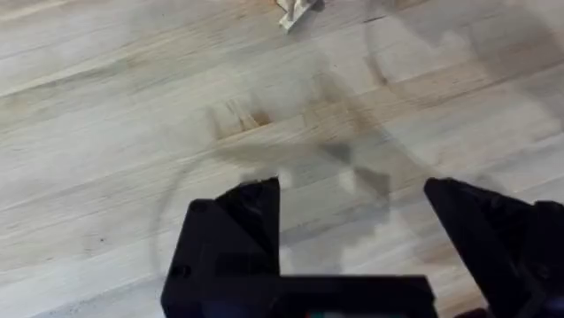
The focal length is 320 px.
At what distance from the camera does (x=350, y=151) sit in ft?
1.399

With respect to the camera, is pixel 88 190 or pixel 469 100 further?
pixel 469 100

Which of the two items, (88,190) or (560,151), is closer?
(88,190)

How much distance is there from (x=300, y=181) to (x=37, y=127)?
343 mm

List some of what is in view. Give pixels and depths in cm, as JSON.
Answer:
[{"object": "rack", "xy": [296, 13], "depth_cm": 41.6}]

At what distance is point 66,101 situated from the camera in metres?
0.412

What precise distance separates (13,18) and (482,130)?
63.0 cm

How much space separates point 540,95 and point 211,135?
448 mm

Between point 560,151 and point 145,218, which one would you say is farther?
point 560,151

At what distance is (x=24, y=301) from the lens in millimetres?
399

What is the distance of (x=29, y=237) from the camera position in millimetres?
403

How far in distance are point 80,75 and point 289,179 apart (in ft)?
0.987

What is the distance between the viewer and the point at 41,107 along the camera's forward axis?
0.411 m

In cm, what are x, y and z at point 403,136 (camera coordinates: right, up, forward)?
(16.1, 2.9, 43.0)

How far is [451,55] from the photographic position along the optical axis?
43.8 cm

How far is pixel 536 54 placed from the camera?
0.444 meters

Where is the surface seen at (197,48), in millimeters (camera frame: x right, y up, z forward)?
(-110, 145, 423)

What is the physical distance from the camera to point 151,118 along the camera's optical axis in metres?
0.417
